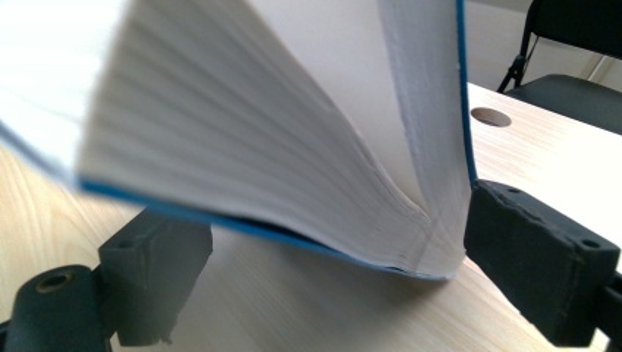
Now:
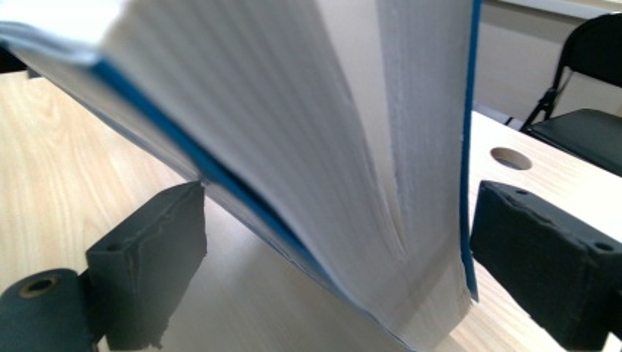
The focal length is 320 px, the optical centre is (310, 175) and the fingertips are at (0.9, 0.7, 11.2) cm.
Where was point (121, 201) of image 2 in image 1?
[104, 209]
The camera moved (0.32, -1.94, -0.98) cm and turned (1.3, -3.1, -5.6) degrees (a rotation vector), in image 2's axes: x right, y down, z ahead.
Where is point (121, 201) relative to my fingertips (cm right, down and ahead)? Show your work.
Same point in image 1: (104, 209)
Lens distortion: small
Corrected for the turn = (104, 209) rotated by (-1.3, 3.1, 5.6) degrees = (125, 196)
Parallax in y = 196 − 201 = -5 px, too small to triangulate
Depth by eye ≈ 29.1 cm
Right of the camera ≈ -17.4 cm
Down from the camera ≈ 2.4 cm
Offset = (right, down, depth) − fingertips = (-17.4, 2.4, 29.1) − (0.9, 0.7, 11.2) = (-18.3, 1.7, 17.9) cm
Between the fingers? no
